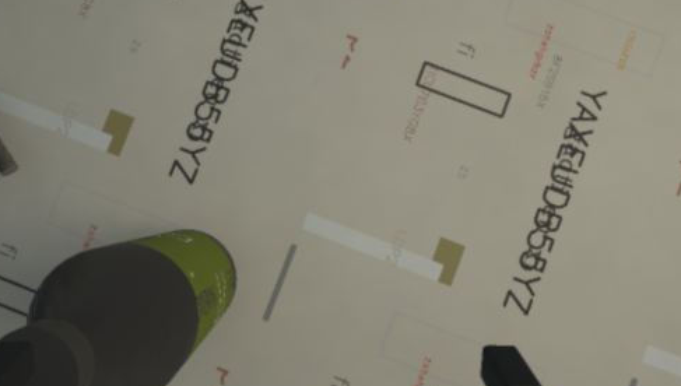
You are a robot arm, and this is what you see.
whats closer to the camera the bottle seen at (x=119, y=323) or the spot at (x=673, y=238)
bottle seen at (x=119, y=323)
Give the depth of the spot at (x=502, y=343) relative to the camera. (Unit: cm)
40.0
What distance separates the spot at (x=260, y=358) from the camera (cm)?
39.2
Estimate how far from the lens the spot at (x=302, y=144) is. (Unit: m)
0.395
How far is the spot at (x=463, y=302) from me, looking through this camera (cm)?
39.9
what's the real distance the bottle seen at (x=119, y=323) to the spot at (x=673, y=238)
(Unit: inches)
14.3
